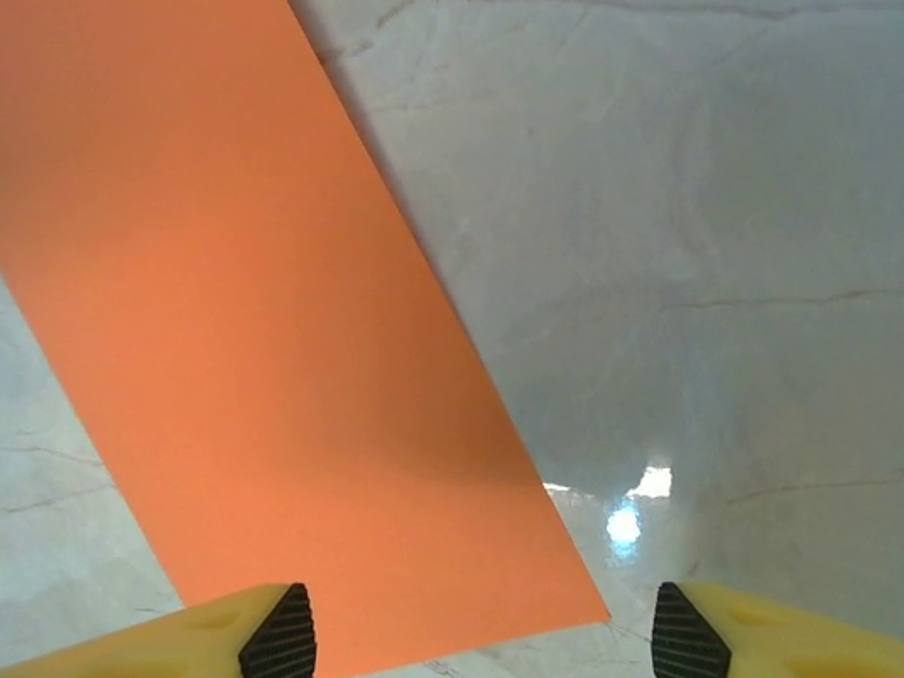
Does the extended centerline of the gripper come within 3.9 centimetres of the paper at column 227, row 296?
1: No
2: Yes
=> 1
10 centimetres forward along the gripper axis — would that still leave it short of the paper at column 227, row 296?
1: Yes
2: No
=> 2
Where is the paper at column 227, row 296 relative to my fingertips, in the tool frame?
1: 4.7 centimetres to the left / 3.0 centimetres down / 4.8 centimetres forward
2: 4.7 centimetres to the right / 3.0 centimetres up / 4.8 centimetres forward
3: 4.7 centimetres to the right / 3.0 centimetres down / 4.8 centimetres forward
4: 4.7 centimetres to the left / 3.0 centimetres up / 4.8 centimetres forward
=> 4
